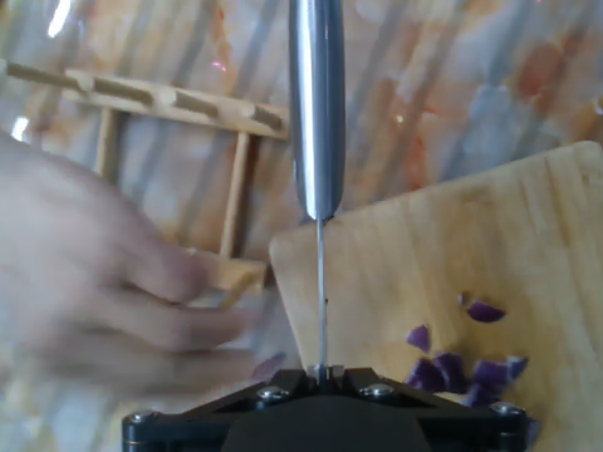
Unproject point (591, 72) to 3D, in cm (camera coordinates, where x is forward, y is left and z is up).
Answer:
(37.8, -19.8, 10.5)

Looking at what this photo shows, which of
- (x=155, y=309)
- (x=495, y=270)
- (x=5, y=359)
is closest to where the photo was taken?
(x=155, y=309)

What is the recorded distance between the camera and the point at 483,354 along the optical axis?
39.3 centimetres

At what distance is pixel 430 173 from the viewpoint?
1.302 ft

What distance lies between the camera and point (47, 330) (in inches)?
9.56

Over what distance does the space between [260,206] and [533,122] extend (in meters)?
0.200

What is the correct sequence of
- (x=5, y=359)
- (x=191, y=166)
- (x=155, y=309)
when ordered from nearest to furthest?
(x=155, y=309), (x=191, y=166), (x=5, y=359)

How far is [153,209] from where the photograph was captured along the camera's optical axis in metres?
0.416

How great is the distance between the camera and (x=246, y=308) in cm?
42.0

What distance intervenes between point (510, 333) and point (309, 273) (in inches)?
5.77

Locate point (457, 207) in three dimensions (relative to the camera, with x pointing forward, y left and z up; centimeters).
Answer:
(38.1, -10.7, 1.2)

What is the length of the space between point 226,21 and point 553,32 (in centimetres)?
22.3

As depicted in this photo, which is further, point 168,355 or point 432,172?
point 432,172

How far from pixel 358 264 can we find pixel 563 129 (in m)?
0.170

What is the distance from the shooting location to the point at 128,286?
0.243 meters

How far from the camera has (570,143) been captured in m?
0.386

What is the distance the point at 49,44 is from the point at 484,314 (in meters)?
0.356

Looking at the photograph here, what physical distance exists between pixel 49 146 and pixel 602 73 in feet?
1.277

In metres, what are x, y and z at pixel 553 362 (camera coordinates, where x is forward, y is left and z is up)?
(0.390, -0.176, -0.095)

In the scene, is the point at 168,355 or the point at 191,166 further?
the point at 191,166

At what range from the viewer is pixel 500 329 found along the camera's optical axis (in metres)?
0.390

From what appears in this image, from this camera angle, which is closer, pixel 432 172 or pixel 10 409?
pixel 432 172

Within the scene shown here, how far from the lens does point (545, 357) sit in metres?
0.390
